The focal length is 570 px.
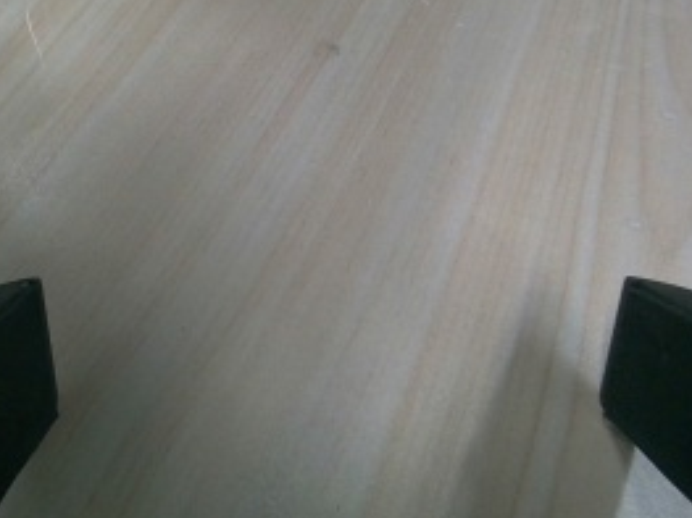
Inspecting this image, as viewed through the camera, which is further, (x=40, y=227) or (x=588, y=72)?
(x=588, y=72)

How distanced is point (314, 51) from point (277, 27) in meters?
0.012

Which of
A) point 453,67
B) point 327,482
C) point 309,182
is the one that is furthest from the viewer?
point 453,67

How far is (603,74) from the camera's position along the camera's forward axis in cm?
14.3

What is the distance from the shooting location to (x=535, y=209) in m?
0.123

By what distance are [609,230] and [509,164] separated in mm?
24

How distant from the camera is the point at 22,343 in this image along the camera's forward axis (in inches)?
2.76

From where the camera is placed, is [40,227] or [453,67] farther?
[453,67]

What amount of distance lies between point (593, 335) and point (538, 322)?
0.033 feet

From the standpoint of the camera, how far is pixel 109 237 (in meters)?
0.107

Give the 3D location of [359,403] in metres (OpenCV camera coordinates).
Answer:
(0.002, 0.025, 0.099)

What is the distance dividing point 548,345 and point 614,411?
15mm

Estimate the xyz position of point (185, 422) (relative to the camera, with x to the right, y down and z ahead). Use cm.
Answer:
(-2.7, 2.8, 9.3)

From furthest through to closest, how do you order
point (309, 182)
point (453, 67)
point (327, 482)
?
point (453, 67), point (309, 182), point (327, 482)

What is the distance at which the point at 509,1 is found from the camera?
152 mm

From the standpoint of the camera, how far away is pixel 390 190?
0.395 ft

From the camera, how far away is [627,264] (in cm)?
12.0

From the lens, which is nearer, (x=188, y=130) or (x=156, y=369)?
(x=156, y=369)

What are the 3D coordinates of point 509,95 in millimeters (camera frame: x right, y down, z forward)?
(37, -37, 137)

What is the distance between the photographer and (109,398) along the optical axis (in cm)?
9.3

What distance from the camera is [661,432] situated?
8.2 cm

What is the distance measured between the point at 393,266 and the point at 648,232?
53 millimetres

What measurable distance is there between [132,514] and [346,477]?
0.034m
